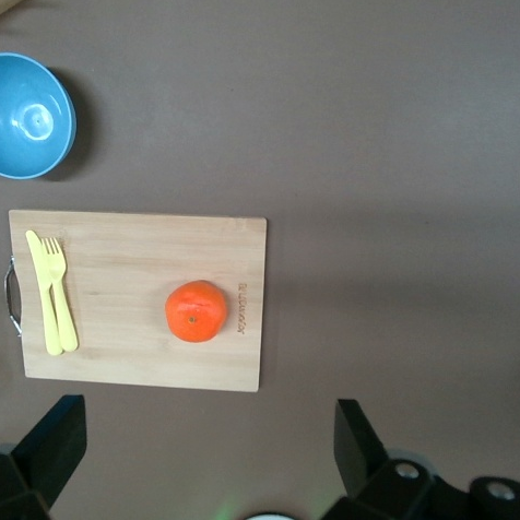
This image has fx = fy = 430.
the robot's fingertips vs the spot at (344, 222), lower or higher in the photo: lower
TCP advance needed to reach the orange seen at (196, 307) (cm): 33.5
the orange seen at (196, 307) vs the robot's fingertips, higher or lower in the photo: higher
